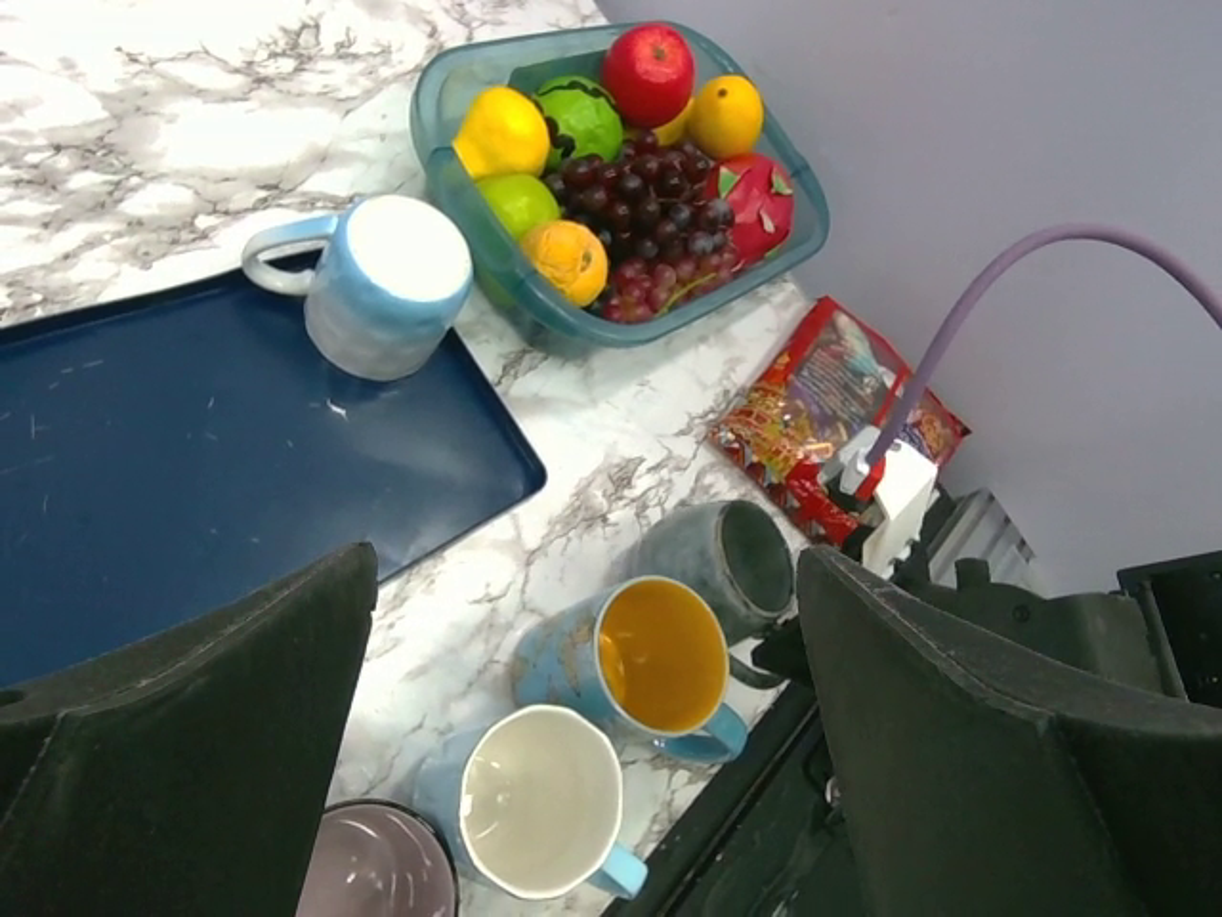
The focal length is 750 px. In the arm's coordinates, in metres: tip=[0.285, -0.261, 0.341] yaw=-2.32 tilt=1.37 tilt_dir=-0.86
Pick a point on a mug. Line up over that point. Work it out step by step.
Mug: at (388, 287)
Where the gripper would land: (308, 736)
Error right in the picture ~ -0.014 m (measured parallel to the ground, though from here the point appears right of the landing spot)
Error up in the picture ~ 0.228 m
Picture right, in the arm's axes = (cos(yaw), sin(yaw)) = (cos(-2.32), sin(-2.32)) = (-0.681, -0.732)
Picture up, in the arm's axes = (-sin(yaw), cos(yaw)) = (0.732, -0.681)
Move = error right * picture right + error up * picture up = -0.014 * (-0.681, -0.732) + 0.228 * (0.732, -0.681) = (0.176, -0.145) m
Goal = tip + move = (0.285, -0.261) + (0.176, -0.145) = (0.461, -0.406) m
Distance to move = sqrt(0.176**2 + (-0.145)**2) = 0.228 m
Lined up to begin with (within 0.02 m)? 0.228 >= 0.02, so no
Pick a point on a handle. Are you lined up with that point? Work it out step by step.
Handle: at (316, 228)
Where the gripper would land: (308, 736)
Error right in the picture ~ -0.056 m
Error up in the picture ~ 0.262 m
Picture right, in the arm's axes = (cos(yaw), sin(yaw)) = (cos(-2.32), sin(-2.32)) = (-0.681, -0.732)
Picture up, in the arm's axes = (-sin(yaw), cos(yaw)) = (0.732, -0.681)
Move = error right * picture right + error up * picture up = -0.056 * (-0.681, -0.732) + 0.262 * (0.732, -0.681) = (0.230, -0.137) m
Goal = tip + move = (0.285, -0.261) + (0.230, -0.137) = (0.515, -0.398) m
Distance to move = sqrt(0.230**2 + (-0.137)**2) = 0.268 m
Lined up (within 0.02 m)? 0.268 >= 0.02, so no
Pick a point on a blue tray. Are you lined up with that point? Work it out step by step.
Blue tray: at (188, 457)
Where the gripper would land: (308, 736)
Error right in the picture ~ -0.091 m
Error up in the picture ~ 0.142 m
Picture right, in the arm's axes = (cos(yaw), sin(yaw)) = (cos(-2.32), sin(-2.32)) = (-0.681, -0.732)
Picture up, in the arm's axes = (-sin(yaw), cos(yaw)) = (0.732, -0.681)
Move = error right * picture right + error up * picture up = -0.091 * (-0.681, -0.732) + 0.142 * (0.732, -0.681) = (0.166, -0.030) m
Goal = tip + move = (0.285, -0.261) + (0.166, -0.030) = (0.451, -0.291) m
Distance to move = sqrt(0.166**2 + (-0.030)**2) = 0.169 m
Lined up (within 0.02 m)? 0.169 >= 0.02, so no
